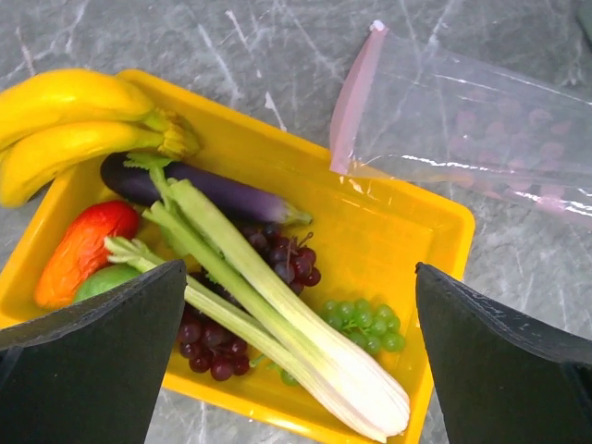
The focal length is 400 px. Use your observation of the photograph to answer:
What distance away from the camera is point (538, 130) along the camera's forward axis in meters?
0.389

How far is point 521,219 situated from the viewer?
1.530ft

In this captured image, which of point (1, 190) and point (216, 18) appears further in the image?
point (216, 18)

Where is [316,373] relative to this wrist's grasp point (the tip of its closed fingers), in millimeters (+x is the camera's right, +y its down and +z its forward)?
(16, 105, 175)

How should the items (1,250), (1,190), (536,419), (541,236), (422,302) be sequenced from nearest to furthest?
(536,419), (422,302), (1,190), (1,250), (541,236)

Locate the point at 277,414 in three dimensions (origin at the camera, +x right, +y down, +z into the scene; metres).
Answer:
(-0.015, 0.158, 0.326)

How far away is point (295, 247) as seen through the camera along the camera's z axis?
1.250 ft

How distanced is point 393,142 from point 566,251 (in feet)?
0.930

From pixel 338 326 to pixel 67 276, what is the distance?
0.239 meters

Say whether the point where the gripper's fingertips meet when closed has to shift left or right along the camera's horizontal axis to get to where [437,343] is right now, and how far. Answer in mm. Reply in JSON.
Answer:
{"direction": "right", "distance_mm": 42}

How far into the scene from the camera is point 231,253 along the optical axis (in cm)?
32.4

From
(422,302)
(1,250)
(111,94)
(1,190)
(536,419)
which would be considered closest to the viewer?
(536,419)

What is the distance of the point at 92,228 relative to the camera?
1.147 feet

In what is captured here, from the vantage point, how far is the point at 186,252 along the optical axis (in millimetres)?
354

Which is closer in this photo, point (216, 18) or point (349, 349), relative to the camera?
point (349, 349)

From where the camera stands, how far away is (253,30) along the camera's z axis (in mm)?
473

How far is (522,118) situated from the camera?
40.9cm

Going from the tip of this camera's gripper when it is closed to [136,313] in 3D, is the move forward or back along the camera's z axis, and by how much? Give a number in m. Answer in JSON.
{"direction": "back", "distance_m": 0.038}

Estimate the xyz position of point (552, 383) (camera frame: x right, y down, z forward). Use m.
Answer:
(0.041, 0.026, 0.061)

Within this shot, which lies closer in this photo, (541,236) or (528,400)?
(528,400)

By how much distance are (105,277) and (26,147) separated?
0.398ft

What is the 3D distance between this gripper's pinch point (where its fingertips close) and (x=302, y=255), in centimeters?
22.4

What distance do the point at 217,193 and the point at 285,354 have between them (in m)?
0.159

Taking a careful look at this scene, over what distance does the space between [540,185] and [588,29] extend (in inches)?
13.03

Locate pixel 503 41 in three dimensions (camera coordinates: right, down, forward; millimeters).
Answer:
(280, -244, 522)

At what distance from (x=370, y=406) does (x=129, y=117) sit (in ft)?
1.008

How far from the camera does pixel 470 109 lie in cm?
41.5
